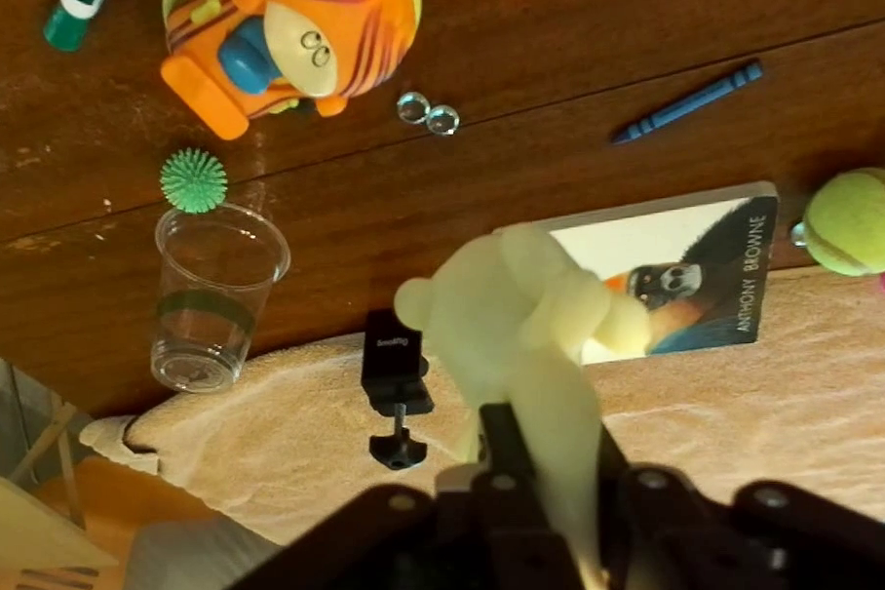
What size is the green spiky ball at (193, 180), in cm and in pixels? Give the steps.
Actual span ≈ 4.0 cm
Edges: (159, 180), (227, 180)
Apparent span = 227 − 159 = 68 px
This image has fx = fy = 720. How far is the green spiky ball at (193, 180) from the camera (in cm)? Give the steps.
Distance from the camera = focal length × actual span ÷ apparent span = 720 × 4.0 ÷ 68 = 42.4 cm
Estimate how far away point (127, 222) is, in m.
0.503
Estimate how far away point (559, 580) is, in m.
0.094
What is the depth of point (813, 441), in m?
0.719
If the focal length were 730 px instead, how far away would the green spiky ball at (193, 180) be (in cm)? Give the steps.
Distance from the camera = focal length × actual span ÷ apparent span = 730 × 4.0 ÷ 68 = 42.9 cm
